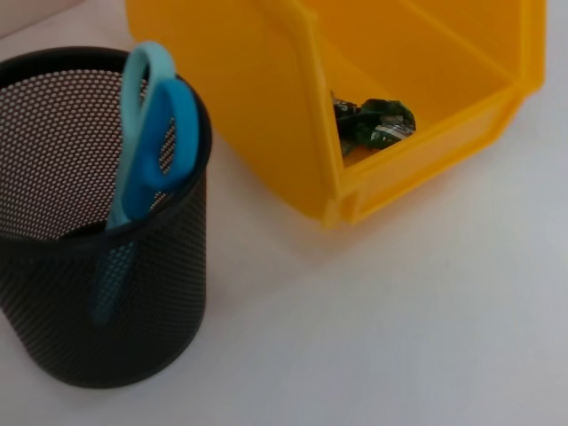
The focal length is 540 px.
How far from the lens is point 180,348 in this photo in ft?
0.735

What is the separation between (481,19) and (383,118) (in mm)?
67

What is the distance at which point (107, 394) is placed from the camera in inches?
8.56

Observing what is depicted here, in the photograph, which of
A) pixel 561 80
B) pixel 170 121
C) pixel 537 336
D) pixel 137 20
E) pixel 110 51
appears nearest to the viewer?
pixel 170 121

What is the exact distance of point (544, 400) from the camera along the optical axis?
0.769 feet

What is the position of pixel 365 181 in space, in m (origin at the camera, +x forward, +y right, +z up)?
(0.222, 0.036, 0.014)

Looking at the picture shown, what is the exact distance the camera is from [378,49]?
0.334m

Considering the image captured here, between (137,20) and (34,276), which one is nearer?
(34,276)

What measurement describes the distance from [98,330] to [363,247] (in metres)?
0.142

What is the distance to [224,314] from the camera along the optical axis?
24.4 centimetres

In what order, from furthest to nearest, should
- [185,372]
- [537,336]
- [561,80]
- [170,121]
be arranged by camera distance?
[561,80], [537,336], [185,372], [170,121]

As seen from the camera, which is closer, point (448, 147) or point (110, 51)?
point (110, 51)

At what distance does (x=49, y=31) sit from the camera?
35.2cm

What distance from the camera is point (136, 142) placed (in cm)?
17.4

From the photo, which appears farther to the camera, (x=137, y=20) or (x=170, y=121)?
(x=137, y=20)

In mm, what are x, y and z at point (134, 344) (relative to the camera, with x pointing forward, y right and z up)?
(194, -51, -46)

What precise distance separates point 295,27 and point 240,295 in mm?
121

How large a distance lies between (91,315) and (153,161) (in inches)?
2.04

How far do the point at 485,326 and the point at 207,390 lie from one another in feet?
0.429

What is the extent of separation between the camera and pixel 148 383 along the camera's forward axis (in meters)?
0.221

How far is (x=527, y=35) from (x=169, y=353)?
22.0 centimetres

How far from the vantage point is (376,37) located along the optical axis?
0.331 metres

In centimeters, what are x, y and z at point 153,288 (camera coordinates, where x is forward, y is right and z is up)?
(17.3, -4.0, -2.3)
